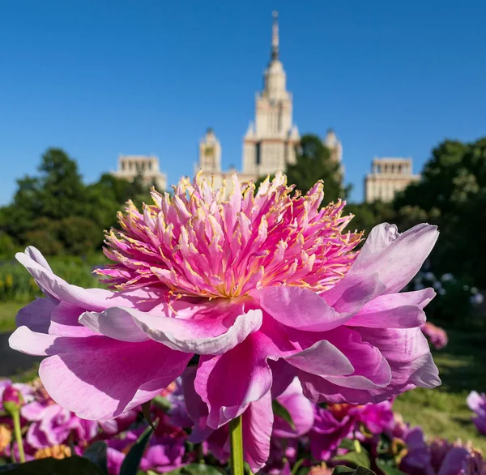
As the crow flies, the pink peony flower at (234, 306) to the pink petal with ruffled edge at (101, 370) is 5.7 cm.
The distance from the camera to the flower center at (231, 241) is 29.3 cm.
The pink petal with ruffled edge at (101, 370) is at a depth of 26.6 cm.
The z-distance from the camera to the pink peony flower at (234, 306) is 28.8 cm.
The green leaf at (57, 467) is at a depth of 30.2 cm.
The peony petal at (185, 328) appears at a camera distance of 26.6 cm.
